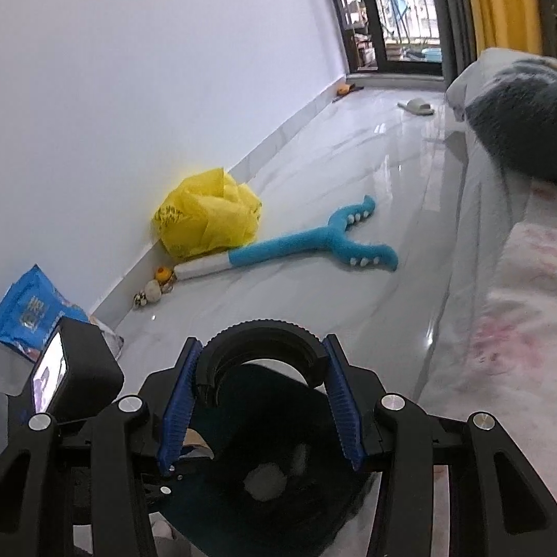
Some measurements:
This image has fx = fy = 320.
In this photo, which edge of the blue tissue pack faces toward the blue plush toy: left or right? Answer: Right.
Pick the item nearer the photo's left edge: the blue plush toy or the blue tissue pack? Answer: The blue tissue pack.
